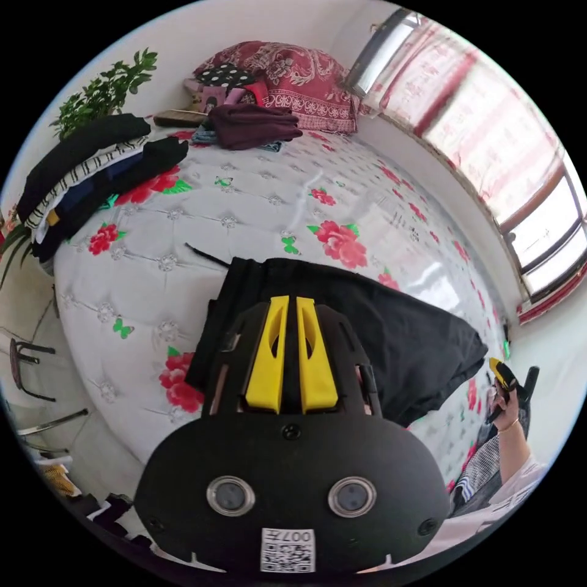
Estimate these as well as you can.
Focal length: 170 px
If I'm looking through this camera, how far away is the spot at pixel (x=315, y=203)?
Looks like 41.7 cm.
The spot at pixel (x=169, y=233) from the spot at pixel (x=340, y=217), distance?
Close to 40.6 cm.
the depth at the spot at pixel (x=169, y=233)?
About 25.0 cm from the camera.
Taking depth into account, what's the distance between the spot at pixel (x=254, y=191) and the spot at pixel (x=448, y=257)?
approx 96.0 cm
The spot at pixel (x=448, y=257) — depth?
Maybe 67.7 cm.
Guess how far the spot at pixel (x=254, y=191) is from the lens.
I'd say 36.1 cm.
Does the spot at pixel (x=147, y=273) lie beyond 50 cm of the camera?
No
